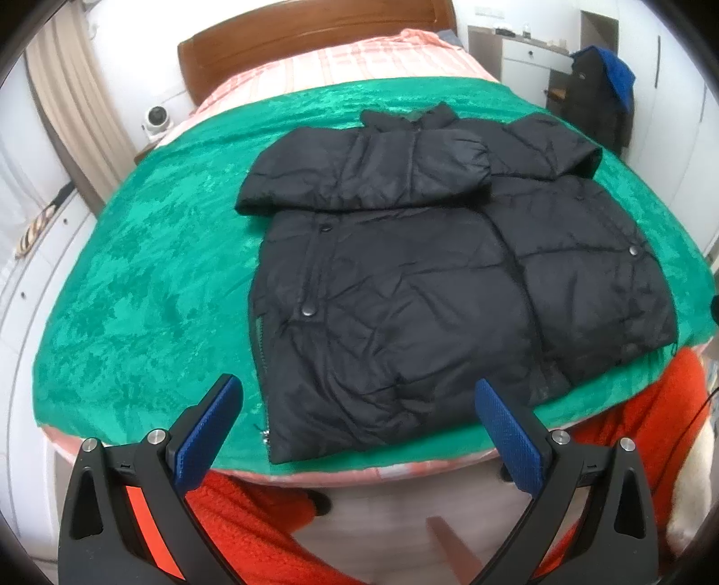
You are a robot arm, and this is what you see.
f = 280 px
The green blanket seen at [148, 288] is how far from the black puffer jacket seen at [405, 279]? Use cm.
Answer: 42.5
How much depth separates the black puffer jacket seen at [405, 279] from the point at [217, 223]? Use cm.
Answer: 19.0
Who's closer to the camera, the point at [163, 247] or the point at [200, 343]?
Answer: point at [200, 343]
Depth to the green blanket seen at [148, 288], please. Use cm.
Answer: 38.5
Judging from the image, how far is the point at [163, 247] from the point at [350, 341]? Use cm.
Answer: 44.2
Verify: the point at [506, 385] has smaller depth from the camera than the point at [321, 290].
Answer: yes
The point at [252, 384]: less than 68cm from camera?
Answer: yes
